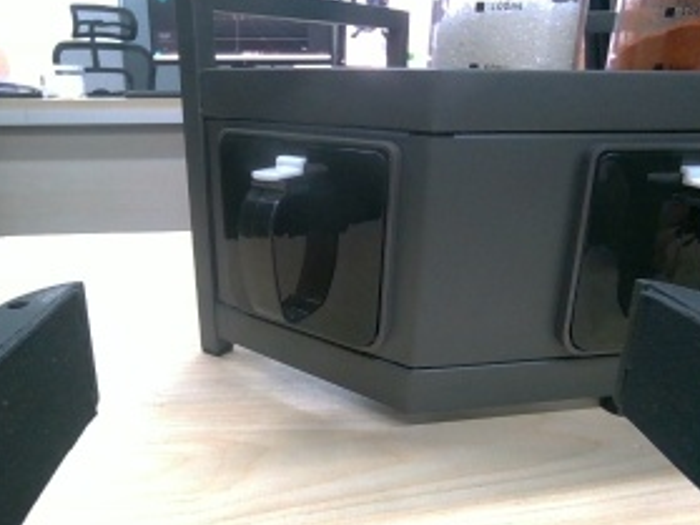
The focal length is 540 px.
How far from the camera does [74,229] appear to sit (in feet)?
5.02

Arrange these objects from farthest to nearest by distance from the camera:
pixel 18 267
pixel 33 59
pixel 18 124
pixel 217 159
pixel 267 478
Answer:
pixel 33 59 → pixel 18 124 → pixel 18 267 → pixel 217 159 → pixel 267 478

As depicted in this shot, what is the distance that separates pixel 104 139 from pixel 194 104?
1.37m

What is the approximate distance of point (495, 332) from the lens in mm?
244

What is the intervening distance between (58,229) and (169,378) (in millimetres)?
1461

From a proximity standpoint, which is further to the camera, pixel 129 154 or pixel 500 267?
pixel 129 154

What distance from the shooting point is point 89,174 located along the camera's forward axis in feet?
4.91

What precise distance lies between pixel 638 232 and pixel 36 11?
14.354 feet

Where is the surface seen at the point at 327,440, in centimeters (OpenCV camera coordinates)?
(-1.1, 7.9, 24.1)

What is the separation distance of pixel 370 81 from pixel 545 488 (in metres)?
0.17

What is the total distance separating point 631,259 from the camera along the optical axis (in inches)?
9.47

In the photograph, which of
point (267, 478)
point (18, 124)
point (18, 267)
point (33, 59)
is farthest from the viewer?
point (33, 59)

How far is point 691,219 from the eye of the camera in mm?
229

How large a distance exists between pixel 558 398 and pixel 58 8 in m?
4.26

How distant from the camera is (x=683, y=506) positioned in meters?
0.21

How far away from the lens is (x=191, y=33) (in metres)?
0.27

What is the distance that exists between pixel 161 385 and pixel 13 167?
148.0cm

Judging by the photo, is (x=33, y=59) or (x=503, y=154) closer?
(x=503, y=154)

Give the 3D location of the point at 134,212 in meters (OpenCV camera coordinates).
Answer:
(-0.640, -0.149, 1.558)

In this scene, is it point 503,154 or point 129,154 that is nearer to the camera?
point 503,154

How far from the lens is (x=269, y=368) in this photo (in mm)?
306

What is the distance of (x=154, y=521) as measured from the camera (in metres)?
0.18

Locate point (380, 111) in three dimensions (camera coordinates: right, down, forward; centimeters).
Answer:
(1.2, -6.1, 22.3)
